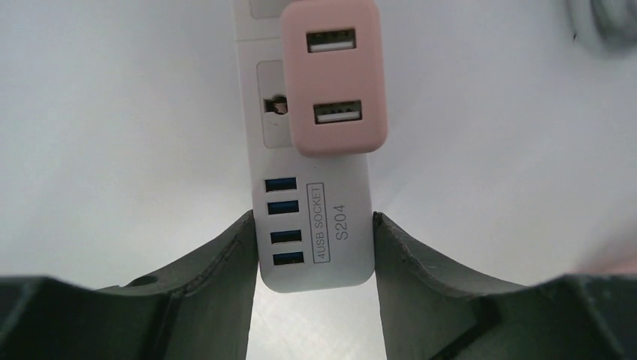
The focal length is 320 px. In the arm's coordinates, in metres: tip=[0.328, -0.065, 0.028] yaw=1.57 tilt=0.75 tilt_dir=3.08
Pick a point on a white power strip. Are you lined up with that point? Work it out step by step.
White power strip: pixel (342, 247)
Spot straight below the gripper: (316, 219)
Offset right in the image ≈ 0.009 m
Offset up in the image ≈ -0.006 m
Image right, in the arm's axes = (cos(yaw), sin(yaw)) = (cos(1.57), sin(1.57)) = (0.001, 1.000)
Image up, in the arm's axes = (-sin(yaw), cos(yaw)) = (-1.000, 0.001)
Move = offset right × image right + offset up × image up = 0.009 × (0.001, 1.000) + (-0.006) × (-1.000, 0.001) = (0.006, 0.009) m
Goal = tip + move = (0.328, -0.065) + (0.006, 0.009) = (0.334, -0.056) m
Length of the move = √(0.006² + 0.009²) = 0.011 m
Lined up (within 0.02 m)? 0.011 < 0.02, so yes
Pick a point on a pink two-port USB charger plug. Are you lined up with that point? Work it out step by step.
Pink two-port USB charger plug: pixel (334, 75)
Spot straight below the gripper: (316, 219)
Offset right in the image ≈ 0.004 m
Offset up in the image ≈ 0.056 m
Image right, in the arm's axes = (cos(yaw), sin(yaw)) = (cos(1.57), sin(1.57)) = (0.001, 1.000)
Image up, in the arm's axes = (-sin(yaw), cos(yaw)) = (-1.000, 0.001)
Move = offset right × image right + offset up × image up = 0.004 × (0.001, 1.000) + 0.056 × (-1.000, 0.001) = (-0.056, 0.004) m
Goal = tip + move = (0.328, -0.065) + (-0.056, 0.004) = (0.272, -0.061) m
Length of the move = √((-0.056)² + 0.004²) = 0.056 m
Lined up (within 0.02 m)? 0.056 ≥ 0.02, so no
